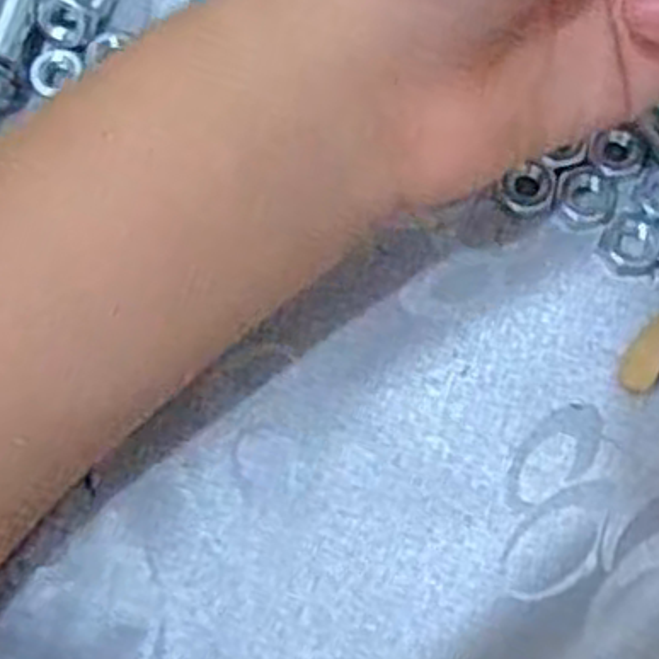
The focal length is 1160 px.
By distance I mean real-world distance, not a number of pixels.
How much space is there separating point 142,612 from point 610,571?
3.76 inches

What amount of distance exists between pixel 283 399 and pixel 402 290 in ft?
0.12

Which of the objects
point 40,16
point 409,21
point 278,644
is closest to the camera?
point 409,21

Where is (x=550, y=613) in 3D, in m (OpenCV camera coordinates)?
(0.044, 0.056, 0.240)

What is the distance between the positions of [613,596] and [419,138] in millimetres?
104

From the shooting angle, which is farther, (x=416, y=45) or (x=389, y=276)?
(x=389, y=276)

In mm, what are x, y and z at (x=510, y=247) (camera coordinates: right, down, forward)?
(42, -19, 265)

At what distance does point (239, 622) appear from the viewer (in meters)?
0.25

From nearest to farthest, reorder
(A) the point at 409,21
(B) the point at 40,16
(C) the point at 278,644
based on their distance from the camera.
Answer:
(A) the point at 409,21, (C) the point at 278,644, (B) the point at 40,16

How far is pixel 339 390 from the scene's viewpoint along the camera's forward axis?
26.0 cm

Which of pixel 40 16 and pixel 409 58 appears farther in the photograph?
pixel 40 16

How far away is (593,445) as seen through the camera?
25.2 cm

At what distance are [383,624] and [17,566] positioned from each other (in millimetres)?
76

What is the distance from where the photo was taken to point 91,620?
0.25 m

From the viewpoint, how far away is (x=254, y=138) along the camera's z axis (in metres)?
0.20

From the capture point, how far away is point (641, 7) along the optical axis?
7.66 inches

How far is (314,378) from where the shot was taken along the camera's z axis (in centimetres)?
26.1

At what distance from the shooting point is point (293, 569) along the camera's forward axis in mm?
250

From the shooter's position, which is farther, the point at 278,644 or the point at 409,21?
the point at 278,644

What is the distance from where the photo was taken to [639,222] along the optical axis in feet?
0.86

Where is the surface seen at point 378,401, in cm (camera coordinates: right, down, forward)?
(1.1, 1.5, 25.9)

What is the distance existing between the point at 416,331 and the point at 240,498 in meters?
0.05

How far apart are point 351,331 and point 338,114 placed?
8.0cm
